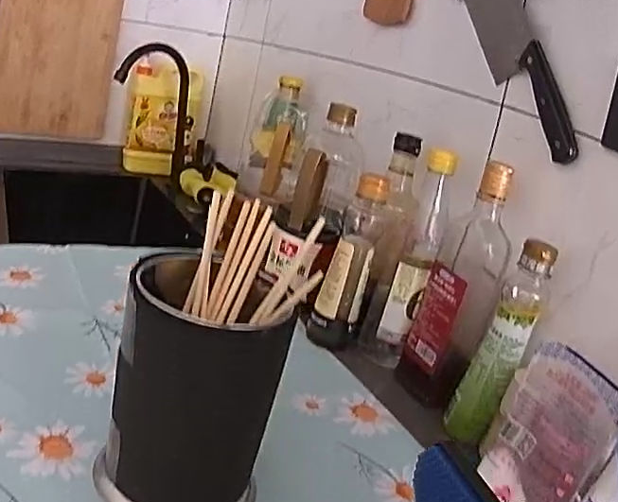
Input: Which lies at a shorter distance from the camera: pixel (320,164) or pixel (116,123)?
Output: Pixel (320,164)
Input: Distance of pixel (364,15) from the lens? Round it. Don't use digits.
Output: Thirty-one inches
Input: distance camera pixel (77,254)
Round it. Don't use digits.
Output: Twenty-nine inches
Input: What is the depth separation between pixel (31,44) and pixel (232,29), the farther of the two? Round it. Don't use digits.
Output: Seven inches
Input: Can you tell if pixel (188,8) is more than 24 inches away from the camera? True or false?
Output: True
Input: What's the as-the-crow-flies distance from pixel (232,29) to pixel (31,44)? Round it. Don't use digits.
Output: Seventeen inches
